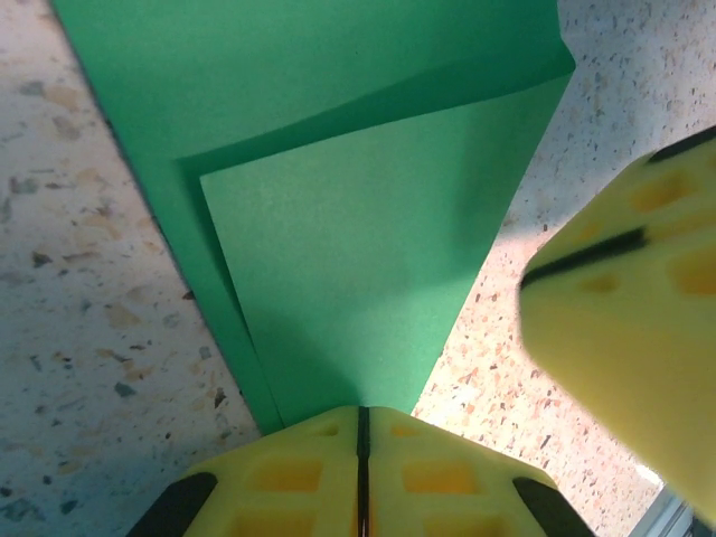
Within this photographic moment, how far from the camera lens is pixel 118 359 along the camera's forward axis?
0.217 ft

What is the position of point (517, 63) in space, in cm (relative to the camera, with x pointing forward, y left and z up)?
(10.0, -3.7, 4.7)

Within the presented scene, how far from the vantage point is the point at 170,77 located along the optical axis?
0.203 ft

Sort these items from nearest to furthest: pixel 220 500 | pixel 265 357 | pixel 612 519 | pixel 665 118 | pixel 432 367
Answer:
pixel 220 500, pixel 265 357, pixel 432 367, pixel 665 118, pixel 612 519

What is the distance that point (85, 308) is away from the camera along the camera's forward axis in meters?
0.062

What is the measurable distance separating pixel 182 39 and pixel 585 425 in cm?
16.8

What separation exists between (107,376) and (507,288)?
93mm

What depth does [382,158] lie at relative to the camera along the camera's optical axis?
0.084 meters

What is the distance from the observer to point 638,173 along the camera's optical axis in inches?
3.28

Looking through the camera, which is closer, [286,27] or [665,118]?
[286,27]

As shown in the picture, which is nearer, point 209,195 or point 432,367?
point 209,195

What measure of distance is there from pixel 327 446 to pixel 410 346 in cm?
3.3

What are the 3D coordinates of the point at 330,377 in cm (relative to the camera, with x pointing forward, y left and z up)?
(8.7, 0.5, -2.2)

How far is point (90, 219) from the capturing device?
6.1cm

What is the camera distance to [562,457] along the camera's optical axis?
15.1cm

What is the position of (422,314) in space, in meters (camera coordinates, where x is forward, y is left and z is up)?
(0.097, -0.014, -0.010)

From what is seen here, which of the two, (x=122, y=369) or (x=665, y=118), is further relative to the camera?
(x=665, y=118)

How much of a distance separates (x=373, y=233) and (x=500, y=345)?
0.184 ft

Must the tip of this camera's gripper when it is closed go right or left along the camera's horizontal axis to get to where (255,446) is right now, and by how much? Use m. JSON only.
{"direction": "left", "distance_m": 0.018}

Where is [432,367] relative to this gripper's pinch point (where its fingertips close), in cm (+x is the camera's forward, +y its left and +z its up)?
(0.9, -1.6, 1.1)

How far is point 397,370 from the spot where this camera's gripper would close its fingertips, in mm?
14

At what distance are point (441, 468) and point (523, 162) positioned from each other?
0.074 metres

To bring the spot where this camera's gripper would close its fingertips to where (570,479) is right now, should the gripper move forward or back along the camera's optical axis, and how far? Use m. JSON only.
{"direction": "forward", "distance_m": 0.064}

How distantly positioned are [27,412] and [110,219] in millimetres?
30

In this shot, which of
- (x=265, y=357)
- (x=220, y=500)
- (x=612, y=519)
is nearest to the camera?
(x=220, y=500)

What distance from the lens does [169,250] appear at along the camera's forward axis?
2.65 inches

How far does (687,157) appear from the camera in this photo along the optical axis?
0.078m
